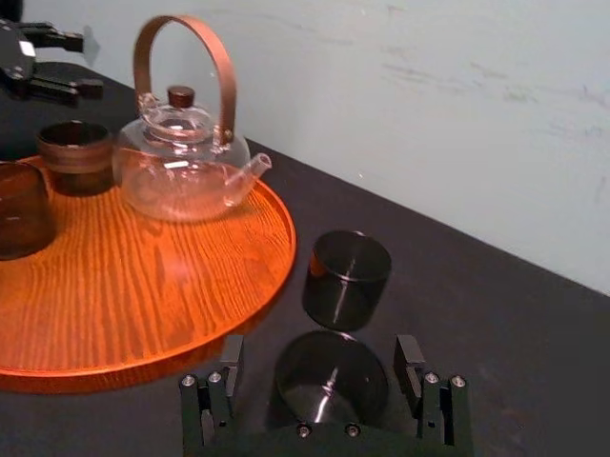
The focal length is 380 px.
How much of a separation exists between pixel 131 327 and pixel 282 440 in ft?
0.658

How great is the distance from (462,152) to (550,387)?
0.265 m

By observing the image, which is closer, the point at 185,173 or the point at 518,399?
the point at 518,399

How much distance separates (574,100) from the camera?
1.201ft

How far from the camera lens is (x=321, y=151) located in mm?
553

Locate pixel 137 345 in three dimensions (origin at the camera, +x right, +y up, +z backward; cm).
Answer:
(-12.1, -7.9, -26.6)

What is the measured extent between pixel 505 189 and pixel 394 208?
0.439 feet

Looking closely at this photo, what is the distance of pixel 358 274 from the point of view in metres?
0.345

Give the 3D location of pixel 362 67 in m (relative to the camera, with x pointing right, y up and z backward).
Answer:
(0.069, 0.210, -0.468)

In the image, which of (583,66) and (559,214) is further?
(559,214)

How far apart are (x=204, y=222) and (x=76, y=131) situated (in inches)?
7.10

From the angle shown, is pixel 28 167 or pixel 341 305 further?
pixel 28 167

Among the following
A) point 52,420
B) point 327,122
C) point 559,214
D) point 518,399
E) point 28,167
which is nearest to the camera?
point 52,420

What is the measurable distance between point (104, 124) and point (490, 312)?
0.585 m

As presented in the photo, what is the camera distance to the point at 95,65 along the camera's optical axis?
30.72 inches

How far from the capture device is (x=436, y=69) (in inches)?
16.65

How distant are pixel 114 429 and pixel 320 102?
445mm

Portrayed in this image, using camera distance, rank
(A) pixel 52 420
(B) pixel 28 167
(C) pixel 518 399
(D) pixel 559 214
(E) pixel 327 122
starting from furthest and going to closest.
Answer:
(E) pixel 327 122 → (D) pixel 559 214 → (B) pixel 28 167 → (C) pixel 518 399 → (A) pixel 52 420

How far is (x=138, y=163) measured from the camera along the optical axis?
14.22 inches

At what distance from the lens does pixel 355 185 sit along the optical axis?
0.545m

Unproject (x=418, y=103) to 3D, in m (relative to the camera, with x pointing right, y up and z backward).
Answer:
(0.134, 0.158, -0.449)

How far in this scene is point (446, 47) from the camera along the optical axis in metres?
0.407

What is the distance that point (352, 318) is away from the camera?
1.000ft
